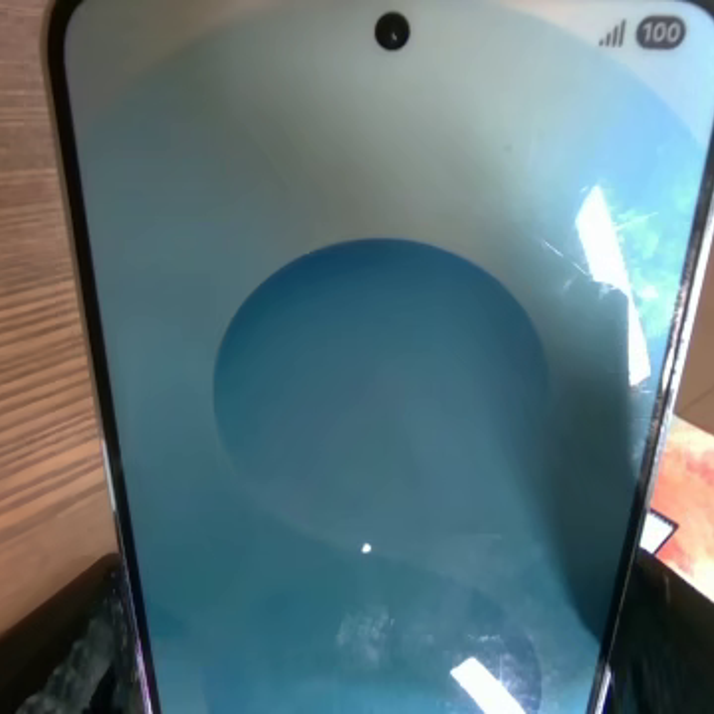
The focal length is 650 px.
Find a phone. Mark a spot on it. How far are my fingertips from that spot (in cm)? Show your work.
Where the fingertips would meet: pixel (368, 586), depth ≈ 9.5 cm
Phone: pixel (393, 187), depth ≈ 7.3 cm
Ahead = object depth - fingertip depth = 7.3 - 9.5 = -2.2 cm
Right of the fingertips ≈ 0.3 cm
Down from the fingertips ≈ -5.3 cm
Distance = √(ahead² + right² + down²) = √((-2.2)² + 0.3² + (-5.3)²) = 5.7 cm
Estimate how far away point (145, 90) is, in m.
0.069
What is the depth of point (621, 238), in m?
0.073
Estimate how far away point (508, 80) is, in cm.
6.9
